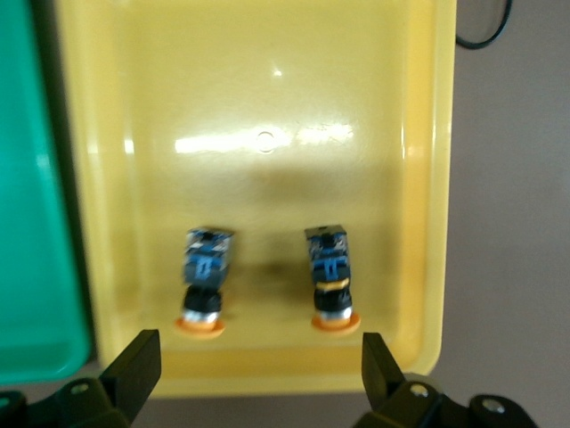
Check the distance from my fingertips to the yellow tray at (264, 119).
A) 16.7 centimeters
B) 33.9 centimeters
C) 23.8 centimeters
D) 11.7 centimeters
A) 16.7 centimeters
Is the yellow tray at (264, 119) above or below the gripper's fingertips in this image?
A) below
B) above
B) above
